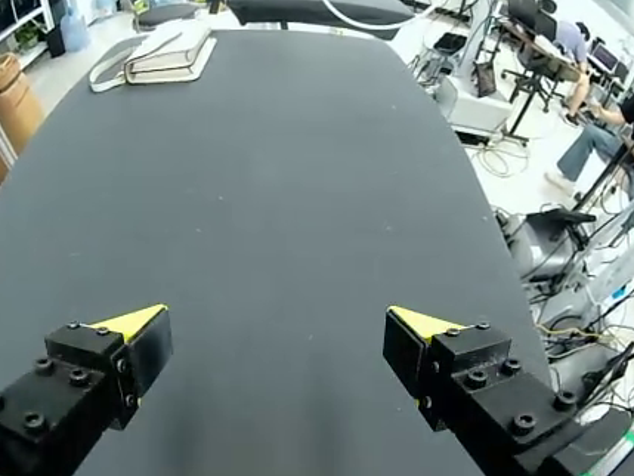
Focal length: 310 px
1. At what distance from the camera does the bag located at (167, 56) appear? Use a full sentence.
From the viewpoint of this photo, the bag located at (167, 56) is 0.408 meters away.
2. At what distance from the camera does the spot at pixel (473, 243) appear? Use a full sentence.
From the viewpoint of this photo, the spot at pixel (473, 243) is 0.332 meters away.
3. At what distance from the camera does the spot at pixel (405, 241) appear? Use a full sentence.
From the viewpoint of this photo, the spot at pixel (405, 241) is 0.320 meters away.
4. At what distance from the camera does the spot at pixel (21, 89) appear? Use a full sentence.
From the viewpoint of this photo, the spot at pixel (21, 89) is 0.552 meters away.
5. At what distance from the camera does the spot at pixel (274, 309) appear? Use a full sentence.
From the viewpoint of this photo, the spot at pixel (274, 309) is 0.261 meters away.
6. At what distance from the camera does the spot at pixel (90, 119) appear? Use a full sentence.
From the viewpoint of this photo, the spot at pixel (90, 119) is 0.367 meters away.
